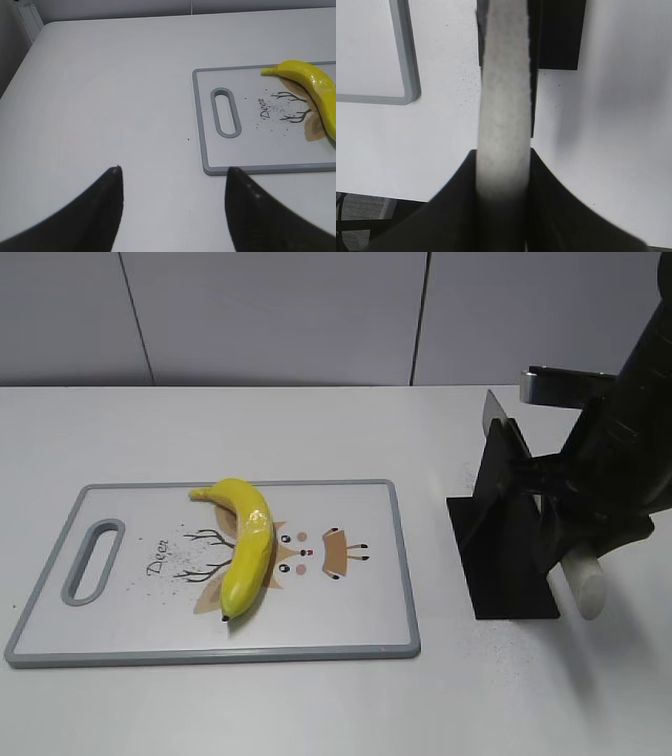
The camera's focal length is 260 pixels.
In which lateral direction, left or right, does the cutting board at [202, 131] sit relative to the gripper?
=> The side of the gripper that the cutting board at [202, 131] is on is the right.
Would moving the gripper 40 cm in its pointing direction leave it still before the cutting board at [202, 131]?
=> No.
